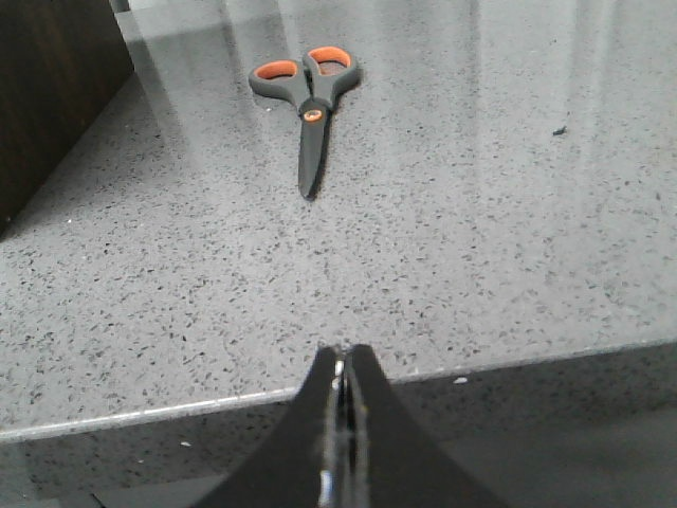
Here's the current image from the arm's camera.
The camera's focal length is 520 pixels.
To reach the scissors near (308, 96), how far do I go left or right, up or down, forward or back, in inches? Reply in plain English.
0.8 in left, 1.6 in up and 9.9 in forward, gripper frame.
